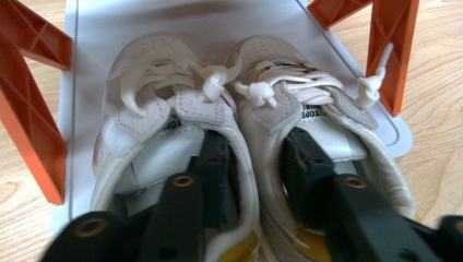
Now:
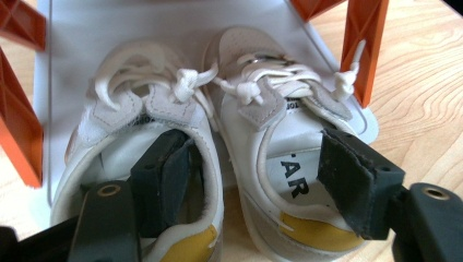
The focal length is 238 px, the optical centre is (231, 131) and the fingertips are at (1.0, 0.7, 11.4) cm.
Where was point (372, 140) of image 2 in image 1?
[407, 151]
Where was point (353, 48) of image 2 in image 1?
[379, 53]
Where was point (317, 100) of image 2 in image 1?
[337, 108]
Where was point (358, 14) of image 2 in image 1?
[384, 18]
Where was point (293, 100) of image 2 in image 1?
[313, 108]
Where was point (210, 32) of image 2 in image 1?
[229, 44]
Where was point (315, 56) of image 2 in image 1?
[337, 63]
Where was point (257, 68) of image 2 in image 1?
[274, 74]
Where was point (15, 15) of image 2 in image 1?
[43, 38]
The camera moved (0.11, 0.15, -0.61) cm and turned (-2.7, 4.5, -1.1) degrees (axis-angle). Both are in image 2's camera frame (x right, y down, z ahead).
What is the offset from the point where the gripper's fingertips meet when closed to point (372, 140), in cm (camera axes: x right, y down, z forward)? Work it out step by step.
Match in image 1: (407, 151)
Lens distortion: small
Without the rotation = (407, 151) rotated by (2.7, -4.5, 1.1) degrees = (379, 142)
Disparity in x = 379 − 372 = 7 px, too small to triangulate
Estimated depth ≈ 18.1 cm
Right of the camera = (x − centre x) × depth / focal length = (372 − 231) × 18.1 / 238 = 10.7 cm
Down from the camera = (y − centre y) × depth / focal length = (140 − 131) × 18.1 / 238 = 0.7 cm
Offset = (right, down, depth) − fingertips = (10.7, 0.7, 18.1) − (1.0, 0.7, 11.4) = (9.7, 0.0, 6.7) cm
Between the fingers? no
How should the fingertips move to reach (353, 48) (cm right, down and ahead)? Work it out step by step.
Match in image 1: (379, 53)
Lens distortion: small
Without the rotation = (379, 53) rotated by (2.7, -4.5, 1.1) degrees = (358, 47)
Disparity in x = 358 − 353 = 5 px, too small to triangulate
Estimated depth ≈ 19.2 cm
Right of the camera = (x − centre x) × depth / focal length = (353 − 231) × 19.2 / 238 = 9.8 cm
Down from the camera = (y − centre y) × depth / focal length = (48 − 131) × 19.2 / 238 = -6.7 cm
Offset = (right, down, depth) − fingertips = (9.8, -6.7, 19.2) − (1.0, 0.7, 11.4) = (8.8, -7.4, 7.8) cm
Between the fingers? no
